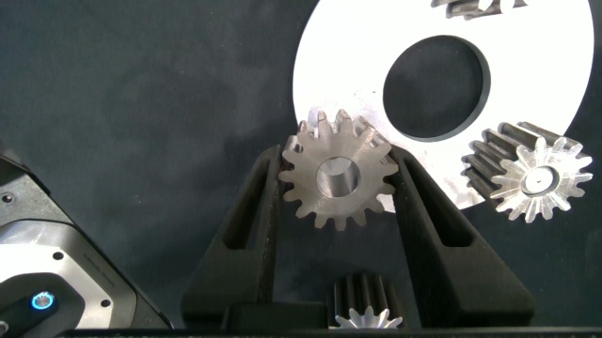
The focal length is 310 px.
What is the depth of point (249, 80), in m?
0.153
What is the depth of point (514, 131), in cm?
13.9
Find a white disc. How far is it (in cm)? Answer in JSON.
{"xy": [531, 42], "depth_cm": 13.3}
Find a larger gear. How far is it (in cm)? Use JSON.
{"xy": [335, 151], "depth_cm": 10.5}
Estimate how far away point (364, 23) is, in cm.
13.4
